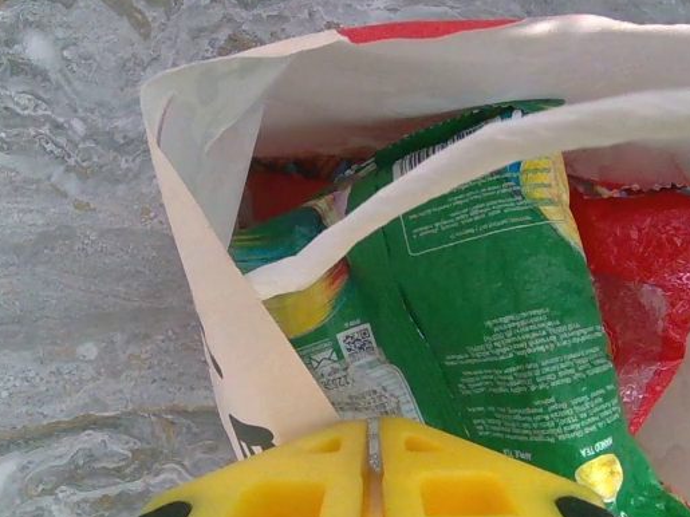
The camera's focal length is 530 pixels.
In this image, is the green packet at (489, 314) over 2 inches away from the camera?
Yes.

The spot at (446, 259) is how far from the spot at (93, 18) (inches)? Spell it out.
Eleven inches.

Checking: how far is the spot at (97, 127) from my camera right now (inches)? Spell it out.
Twelve inches.

